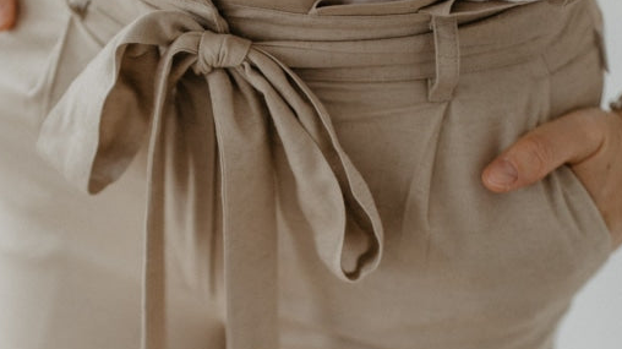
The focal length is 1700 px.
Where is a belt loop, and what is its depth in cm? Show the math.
Position in the image: (445, 56)
Edge pixels: (443, 101), (446, 14)
Size in pixels = √((446 − 443)² + (101 − 14)²) = 87 px
Real size ≈ 4.9 cm
Distance from the camera = focal length × real size ÷ size in pixels = 1700 × 4.9 ÷ 87 = 95.7 cm
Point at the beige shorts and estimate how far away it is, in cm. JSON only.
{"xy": [279, 267], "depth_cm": 104.8}
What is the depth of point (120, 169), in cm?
102.1
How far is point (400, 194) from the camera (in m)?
0.993
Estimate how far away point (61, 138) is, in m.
1.016
